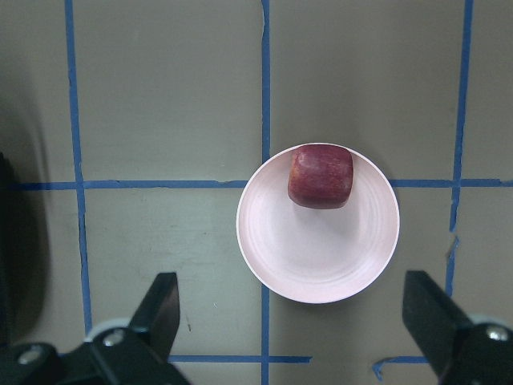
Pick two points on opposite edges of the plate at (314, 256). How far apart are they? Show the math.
True size: about 19.4 cm
Edges: (236, 222), (398, 227)
Size in the image = sqrt((398 - 236)^2 + (227 - 222)^2) = 162 px
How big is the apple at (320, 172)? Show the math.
True size: about 7.0 cm
Edges: (317, 208), (324, 144)
Size in the image = sqrt((324 - 317)^2 + (208 - 144)^2) = 64 px
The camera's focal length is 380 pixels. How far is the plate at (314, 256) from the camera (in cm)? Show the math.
Distance from the camera = focal length * true size / size in the image = 380 * 19.4 / 162 = 45.5 cm
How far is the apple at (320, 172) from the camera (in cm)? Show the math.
Distance from the camera = focal length * true size / size in the image = 380 * 7.0 / 64 = 41.6 cm
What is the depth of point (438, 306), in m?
0.116
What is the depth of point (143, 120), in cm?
46.3
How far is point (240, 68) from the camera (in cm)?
45.3
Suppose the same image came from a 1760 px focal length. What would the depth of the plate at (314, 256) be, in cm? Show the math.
Distance from the camera = focal length * true size / size in the image = 1760 * 19.4 / 162 = 210.8 cm
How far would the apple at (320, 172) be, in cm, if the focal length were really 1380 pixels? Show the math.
Distance from the camera = focal length * true size / size in the image = 1380 * 7.0 / 64 = 150.9 cm
